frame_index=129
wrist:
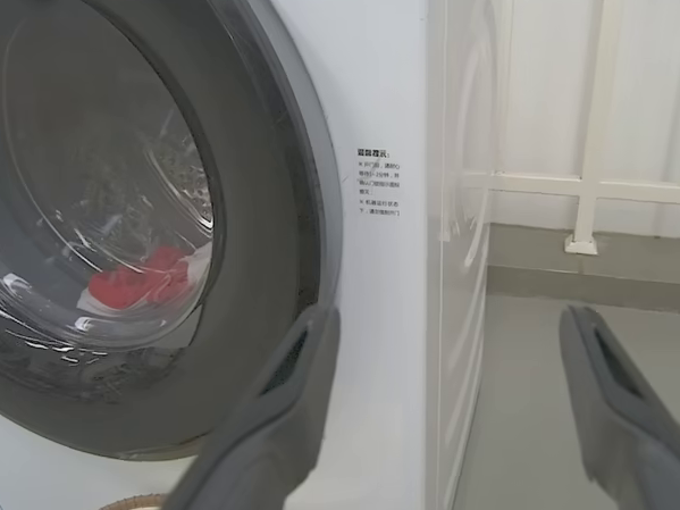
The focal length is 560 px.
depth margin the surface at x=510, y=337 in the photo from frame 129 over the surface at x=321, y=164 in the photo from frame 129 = 64 cm
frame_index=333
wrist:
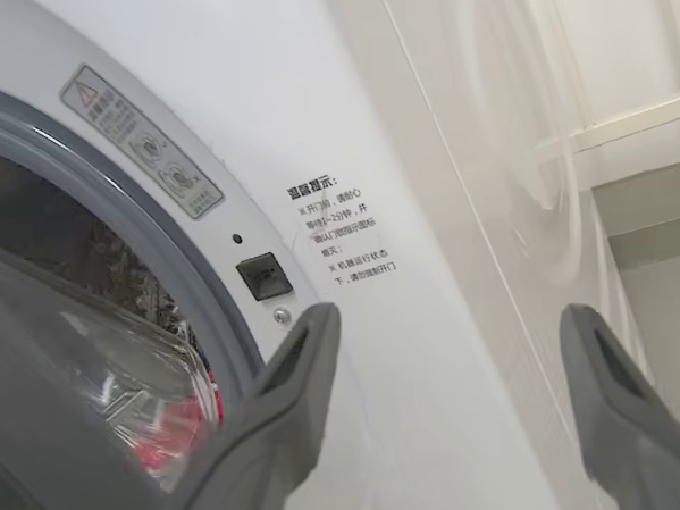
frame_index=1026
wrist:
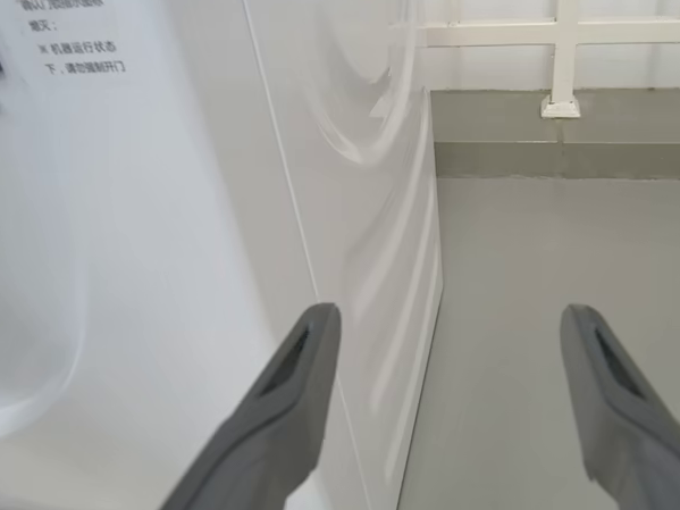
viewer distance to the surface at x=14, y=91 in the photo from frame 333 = 28 cm
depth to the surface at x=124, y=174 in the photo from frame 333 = 29 cm
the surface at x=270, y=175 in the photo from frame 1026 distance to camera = 24 cm
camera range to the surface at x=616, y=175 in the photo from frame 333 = 101 cm
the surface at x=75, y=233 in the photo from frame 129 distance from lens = 62 cm
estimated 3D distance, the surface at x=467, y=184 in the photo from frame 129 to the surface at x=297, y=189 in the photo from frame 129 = 23 cm
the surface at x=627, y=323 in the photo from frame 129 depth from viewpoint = 103 cm
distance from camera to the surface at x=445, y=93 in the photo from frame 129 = 39 cm
